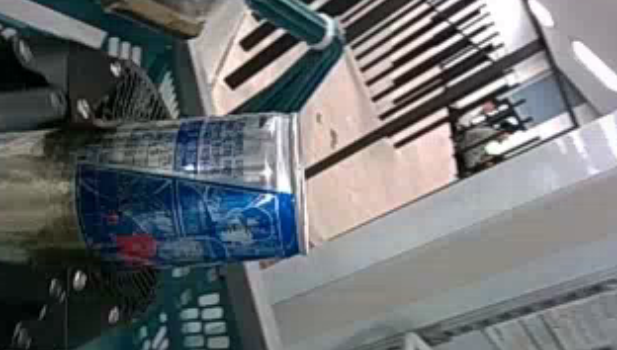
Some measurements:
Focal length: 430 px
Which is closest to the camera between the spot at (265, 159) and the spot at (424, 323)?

the spot at (265, 159)

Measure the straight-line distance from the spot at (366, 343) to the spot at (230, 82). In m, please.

~1.170 metres

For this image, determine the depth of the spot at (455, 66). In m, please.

~3.028 metres

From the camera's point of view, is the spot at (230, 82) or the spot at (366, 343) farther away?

the spot at (230, 82)

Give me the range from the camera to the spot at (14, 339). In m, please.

~0.108 metres

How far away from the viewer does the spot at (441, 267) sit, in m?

~0.266 metres

